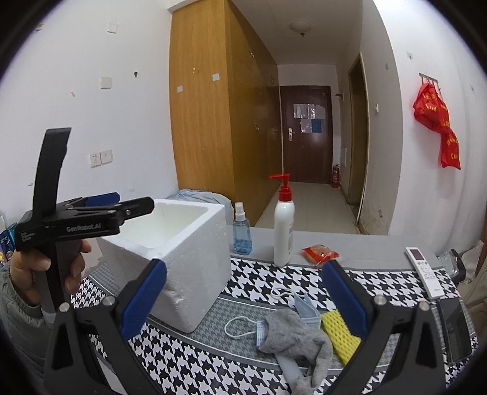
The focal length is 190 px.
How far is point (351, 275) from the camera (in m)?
0.335
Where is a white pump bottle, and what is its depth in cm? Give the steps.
Location: (283, 225)
Edge pixels: (274, 220), (294, 219)
Apparent size = √((294 - 274)² + (220 - 219)²) = 20 px
Physical size ≈ 4.0 cm
Depth = focal length · physical size / apparent size = 190 · 4.0 / 20 = 38.0 cm
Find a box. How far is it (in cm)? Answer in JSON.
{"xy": [194, 258], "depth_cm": 24.6}
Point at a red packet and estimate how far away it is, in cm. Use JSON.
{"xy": [319, 252], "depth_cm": 39.1}
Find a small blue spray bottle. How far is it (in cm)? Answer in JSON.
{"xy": [241, 234], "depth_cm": 43.8}
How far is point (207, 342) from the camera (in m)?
0.230
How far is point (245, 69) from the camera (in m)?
1.505
